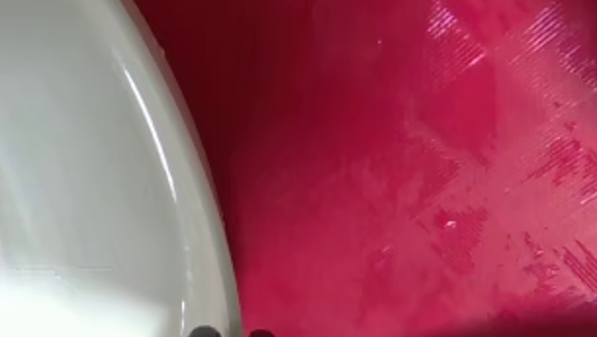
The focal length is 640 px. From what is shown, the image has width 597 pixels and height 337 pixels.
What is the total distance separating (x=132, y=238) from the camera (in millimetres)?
104

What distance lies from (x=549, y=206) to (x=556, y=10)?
0.03 m

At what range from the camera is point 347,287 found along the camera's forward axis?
0.10 m

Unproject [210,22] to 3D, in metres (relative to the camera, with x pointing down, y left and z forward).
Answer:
(-0.021, 0.013, 0.089)

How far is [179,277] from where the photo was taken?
4.19 inches

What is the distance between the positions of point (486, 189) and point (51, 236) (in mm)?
70

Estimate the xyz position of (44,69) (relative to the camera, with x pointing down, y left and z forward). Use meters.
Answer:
(-0.015, 0.039, 0.093)

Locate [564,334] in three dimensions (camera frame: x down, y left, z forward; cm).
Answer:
(2.5, -4.0, 10.2)

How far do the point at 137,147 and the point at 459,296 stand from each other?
0.06 meters

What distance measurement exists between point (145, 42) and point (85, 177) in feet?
0.08

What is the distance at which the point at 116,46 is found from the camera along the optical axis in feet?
0.29

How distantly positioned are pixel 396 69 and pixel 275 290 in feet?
0.14

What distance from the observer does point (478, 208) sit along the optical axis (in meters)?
0.10

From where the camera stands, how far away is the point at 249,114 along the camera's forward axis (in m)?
0.09

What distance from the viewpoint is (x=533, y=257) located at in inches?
3.84

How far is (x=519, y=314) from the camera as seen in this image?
0.335 ft

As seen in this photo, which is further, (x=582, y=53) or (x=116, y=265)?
(x=116, y=265)

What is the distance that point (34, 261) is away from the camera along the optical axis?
0.11m
